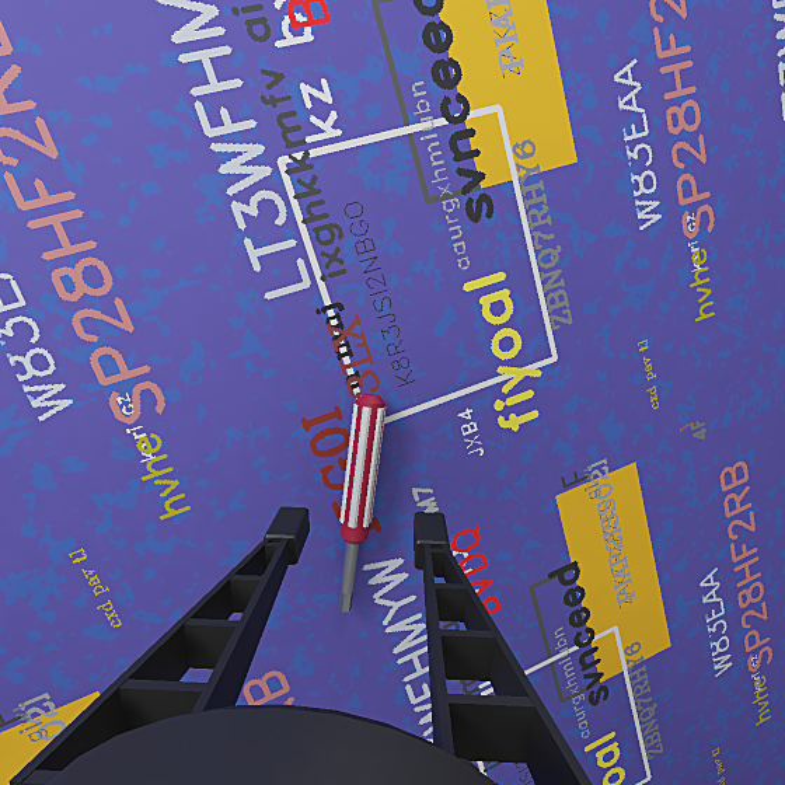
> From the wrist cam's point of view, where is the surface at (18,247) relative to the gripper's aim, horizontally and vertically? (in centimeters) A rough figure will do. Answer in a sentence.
It needs 14 centimeters to the left and 8 centimeters up.
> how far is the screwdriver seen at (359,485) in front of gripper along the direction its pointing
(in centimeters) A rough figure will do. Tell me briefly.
Estimated 7 centimeters.
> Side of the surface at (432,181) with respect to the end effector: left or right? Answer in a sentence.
That's right.
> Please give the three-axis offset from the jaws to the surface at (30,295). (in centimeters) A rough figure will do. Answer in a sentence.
14 centimeters to the left, 6 centimeters up and 6 centimeters forward to get there.
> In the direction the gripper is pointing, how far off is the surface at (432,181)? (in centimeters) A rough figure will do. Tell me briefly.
Still 11 centimeters.
